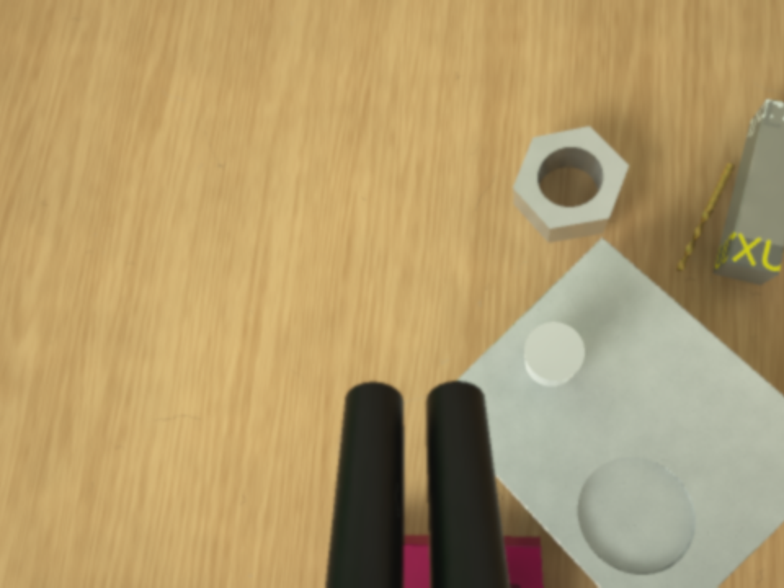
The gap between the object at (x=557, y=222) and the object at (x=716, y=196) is 0.03 meters.
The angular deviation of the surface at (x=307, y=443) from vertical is 90 degrees.
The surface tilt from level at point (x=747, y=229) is 1 degree.
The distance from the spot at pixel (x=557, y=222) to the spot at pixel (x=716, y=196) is 0.07 meters.
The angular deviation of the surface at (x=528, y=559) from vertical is 90 degrees.
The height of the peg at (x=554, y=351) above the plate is 0.03 meters.
